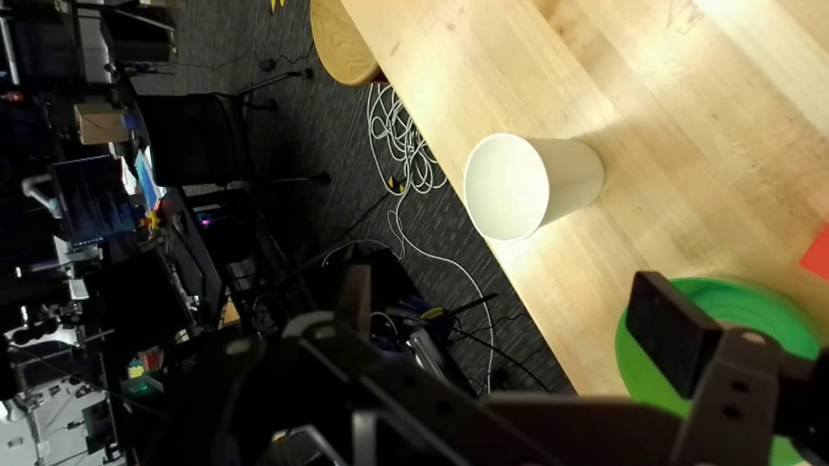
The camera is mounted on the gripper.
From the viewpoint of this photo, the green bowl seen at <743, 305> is 31.4 centimetres away.
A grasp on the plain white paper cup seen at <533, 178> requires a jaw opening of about 7.3 centimetres.
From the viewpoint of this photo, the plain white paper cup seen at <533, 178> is 34.1 centimetres away.
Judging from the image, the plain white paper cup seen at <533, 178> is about 10.4 centimetres long.
